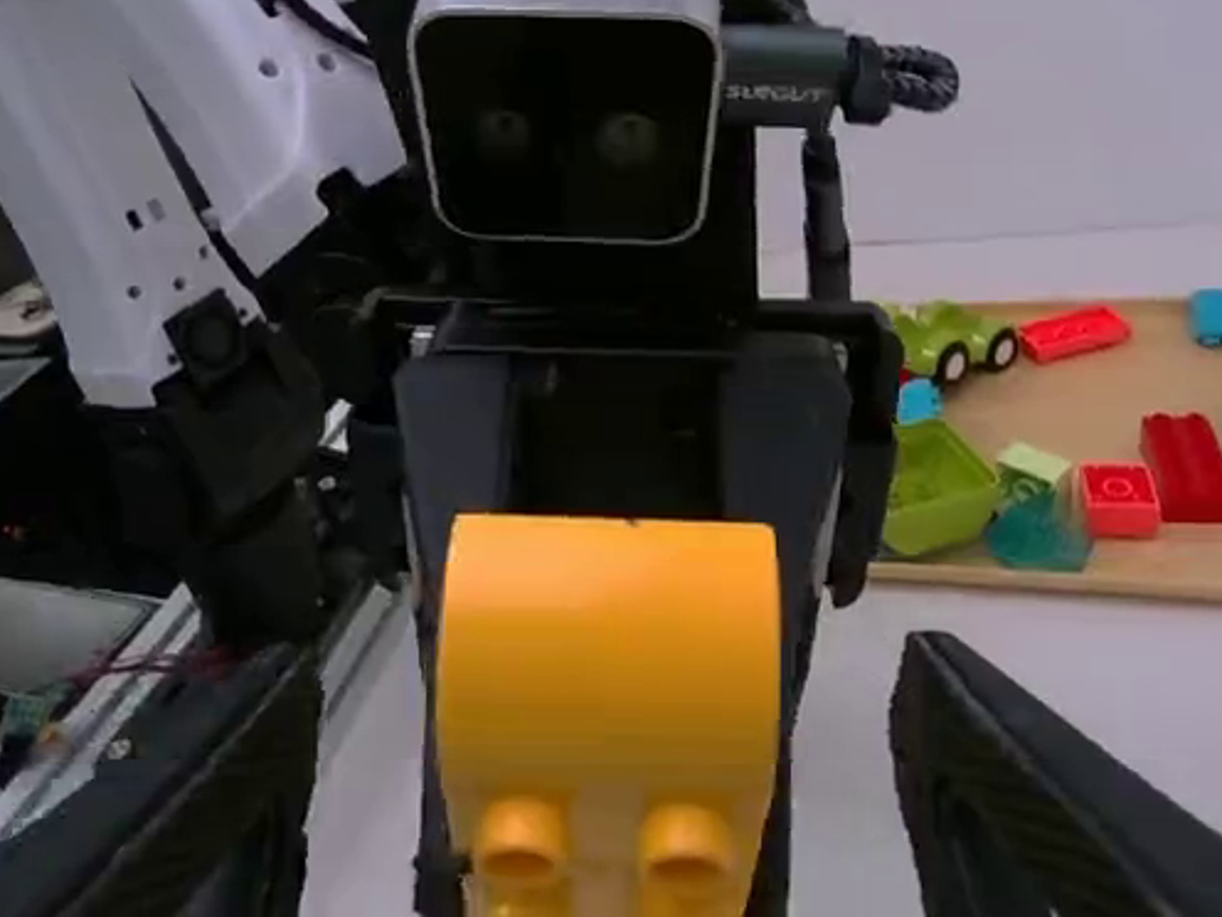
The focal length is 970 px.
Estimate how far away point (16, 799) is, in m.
0.427
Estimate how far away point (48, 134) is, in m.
0.334
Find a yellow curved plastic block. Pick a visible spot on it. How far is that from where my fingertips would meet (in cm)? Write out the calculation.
Where the fingertips would meet: at (613, 691), depth ~ 9.5 cm
Yellow curved plastic block: at (609, 659), depth ~ 8.6 cm
Ahead = object depth - fingertip depth = 8.6 - 9.5 = -0.9 cm
Right of the fingertips ~ 0.0 cm
Down from the fingertips ~ -0.6 cm
Total distance = sqrt(ahead**2 + right**2 + down**2) = sqrt((-0.9)**2 + 0.0**2 + (-0.6)**2) = 1.1 cm
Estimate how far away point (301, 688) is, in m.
0.091
